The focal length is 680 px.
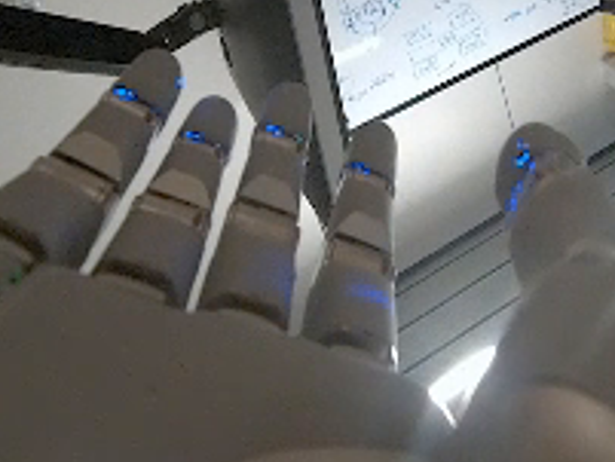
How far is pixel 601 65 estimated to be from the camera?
8.682ft

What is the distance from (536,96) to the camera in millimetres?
2602

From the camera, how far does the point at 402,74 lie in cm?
220.7

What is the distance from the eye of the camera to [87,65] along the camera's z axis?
2.279 ft

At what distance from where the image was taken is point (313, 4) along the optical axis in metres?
0.52
